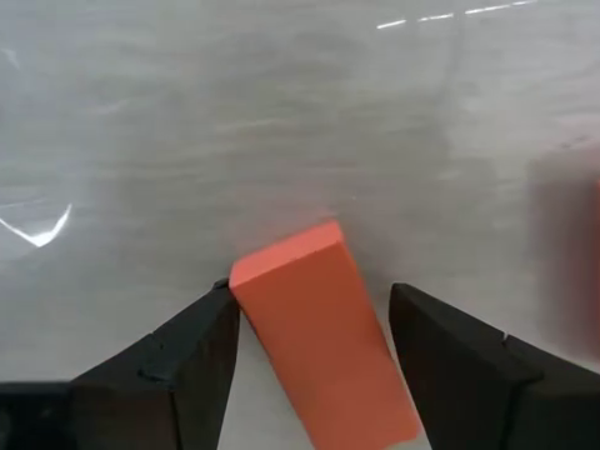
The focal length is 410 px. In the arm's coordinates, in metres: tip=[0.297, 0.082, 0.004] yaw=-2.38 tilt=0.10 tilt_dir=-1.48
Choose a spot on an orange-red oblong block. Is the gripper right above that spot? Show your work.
Orange-red oblong block: pixel (320, 338)
Where the gripper would land: (317, 299)
Error right in the image ≈ -0.001 m
Error up in the image ≈ -0.003 m
Image right, in the arm's axes = (cos(yaw), sin(yaw)) = (cos(-2.38), sin(-2.38)) = (-0.724, -0.690)
Image up, in the arm's axes = (-sin(yaw), cos(yaw)) = (0.690, -0.724)
Move = error right × image right + error up × image up = -0.001 × (-0.724, -0.690) + (-0.003) × (0.690, -0.724) = (-0.001, 0.003) m
New position = tip + move = (0.297, 0.082) + (-0.001, 0.003) = (0.296, 0.085) m
Length of the move = √((-0.001)² + 0.003²) = 0.003 m
Lined up (within 0.02 m)? 0.003 < 0.02, so yes
